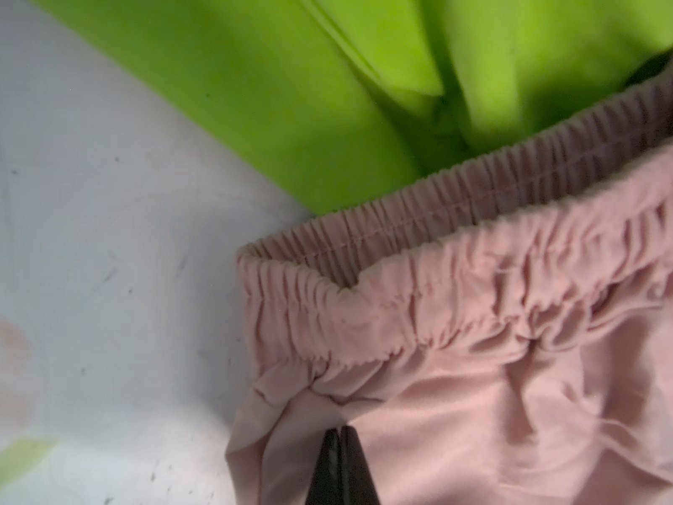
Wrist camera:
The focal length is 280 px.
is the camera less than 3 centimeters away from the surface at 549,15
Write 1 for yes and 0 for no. 0
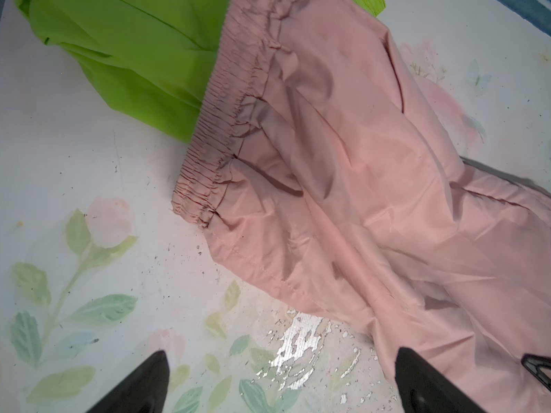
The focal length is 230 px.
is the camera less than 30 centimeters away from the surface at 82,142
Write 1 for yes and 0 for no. 1
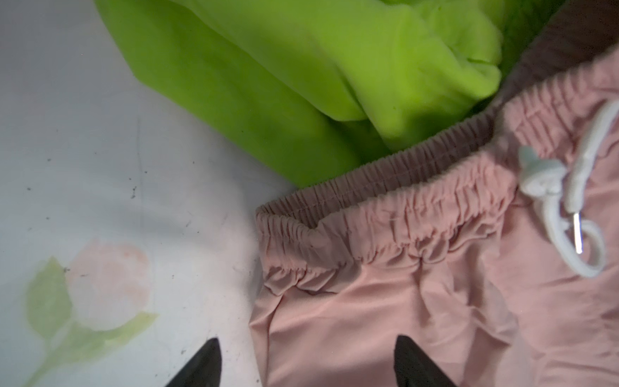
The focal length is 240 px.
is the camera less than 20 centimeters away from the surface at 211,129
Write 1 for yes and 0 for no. 1
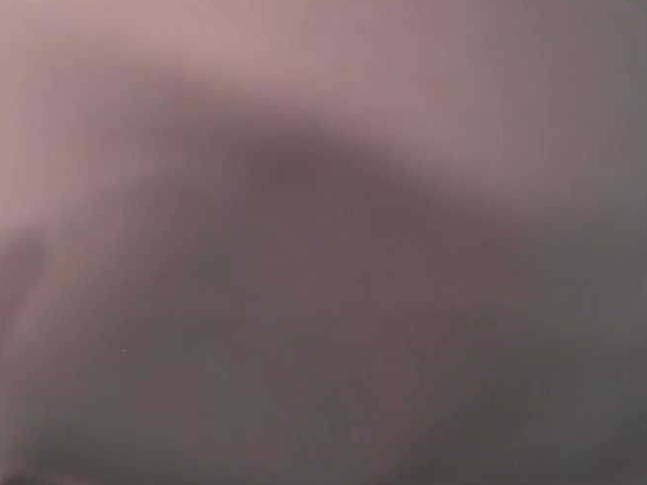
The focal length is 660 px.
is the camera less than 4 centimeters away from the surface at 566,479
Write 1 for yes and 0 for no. 0
